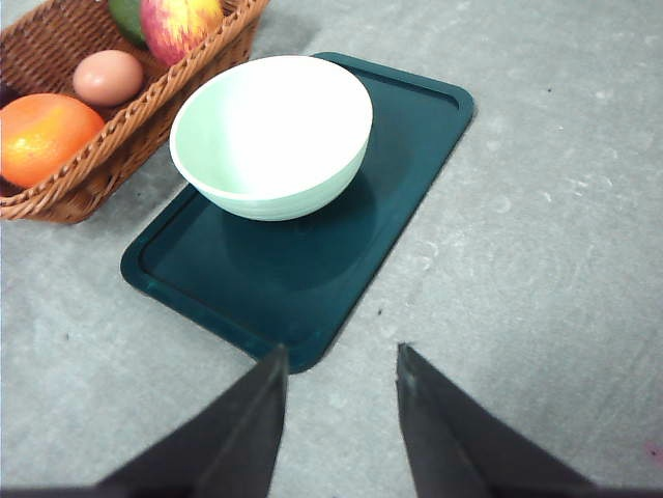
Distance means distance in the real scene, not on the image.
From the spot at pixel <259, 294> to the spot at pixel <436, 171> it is 15.4 centimetres.
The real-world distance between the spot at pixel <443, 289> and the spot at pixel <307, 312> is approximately 8.8 centimetres.
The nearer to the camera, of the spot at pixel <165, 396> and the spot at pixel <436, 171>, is the spot at pixel <165, 396>.
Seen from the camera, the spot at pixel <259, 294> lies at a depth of 30.4 centimetres.
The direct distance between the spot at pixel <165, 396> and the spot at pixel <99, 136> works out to 17.6 centimetres.
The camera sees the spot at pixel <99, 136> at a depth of 31.4 centimetres.
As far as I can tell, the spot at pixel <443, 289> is 29.7 centimetres from the camera.
